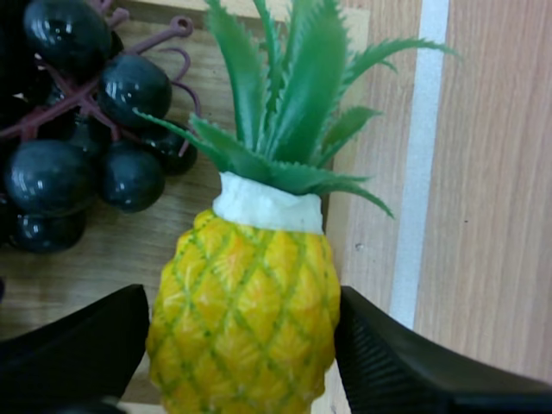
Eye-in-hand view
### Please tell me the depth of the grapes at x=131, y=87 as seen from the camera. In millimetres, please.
95 millimetres.

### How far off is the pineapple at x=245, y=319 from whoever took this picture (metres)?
0.080 metres.

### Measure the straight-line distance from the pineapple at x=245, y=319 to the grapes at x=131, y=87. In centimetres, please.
7.2 centimetres.

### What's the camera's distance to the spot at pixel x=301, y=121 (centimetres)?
8.0 centimetres.

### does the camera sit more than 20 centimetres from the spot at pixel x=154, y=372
No.

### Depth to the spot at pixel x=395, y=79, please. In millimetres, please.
143 millimetres.

